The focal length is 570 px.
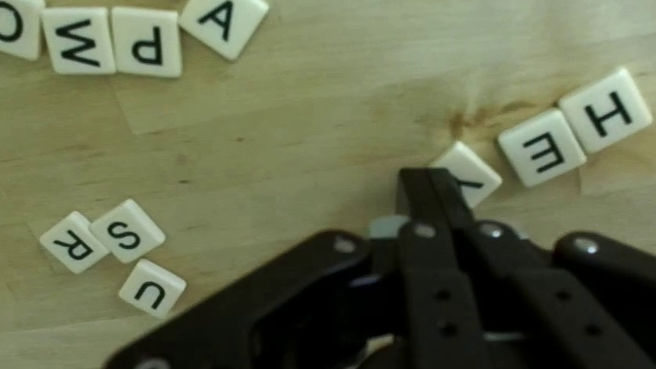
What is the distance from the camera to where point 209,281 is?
0.669 ft

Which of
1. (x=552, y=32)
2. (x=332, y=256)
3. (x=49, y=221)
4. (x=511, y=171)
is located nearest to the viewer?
(x=332, y=256)

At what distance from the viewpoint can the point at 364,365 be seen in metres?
0.093

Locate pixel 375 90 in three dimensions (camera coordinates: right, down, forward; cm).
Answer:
(1.4, -2.7, 16.2)

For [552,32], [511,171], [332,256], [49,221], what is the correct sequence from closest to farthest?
[332,256] < [552,32] < [511,171] < [49,221]

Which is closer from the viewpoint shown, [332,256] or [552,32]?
[332,256]

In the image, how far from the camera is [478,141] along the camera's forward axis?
6.60 inches

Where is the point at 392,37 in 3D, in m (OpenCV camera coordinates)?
(0.017, -0.040, 0.154)

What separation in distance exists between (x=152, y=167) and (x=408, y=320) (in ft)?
0.383

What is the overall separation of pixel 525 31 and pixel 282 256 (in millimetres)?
89

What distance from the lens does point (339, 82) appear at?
6.39 inches

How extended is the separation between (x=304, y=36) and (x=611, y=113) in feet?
0.283

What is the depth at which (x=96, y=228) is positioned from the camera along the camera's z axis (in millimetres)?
192

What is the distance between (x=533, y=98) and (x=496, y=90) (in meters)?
0.010

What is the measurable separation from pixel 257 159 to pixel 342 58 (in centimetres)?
4.2

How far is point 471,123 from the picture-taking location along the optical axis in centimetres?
16.5

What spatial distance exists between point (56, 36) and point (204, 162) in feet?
0.182

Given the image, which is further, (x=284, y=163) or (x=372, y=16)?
(x=284, y=163)

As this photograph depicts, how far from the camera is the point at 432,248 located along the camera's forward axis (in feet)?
0.401

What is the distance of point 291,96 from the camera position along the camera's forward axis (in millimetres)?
166

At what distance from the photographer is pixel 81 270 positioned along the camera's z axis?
0.659ft

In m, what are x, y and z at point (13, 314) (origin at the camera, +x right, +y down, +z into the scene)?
(-0.121, 0.050, 0.222)
